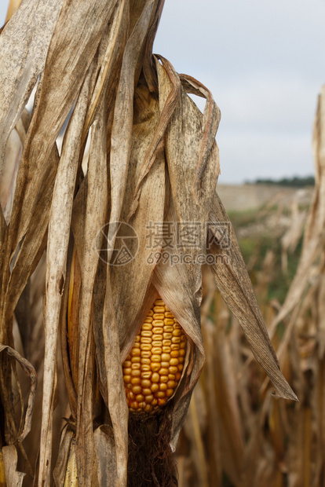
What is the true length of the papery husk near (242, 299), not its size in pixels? Around 15.5 centimetres.
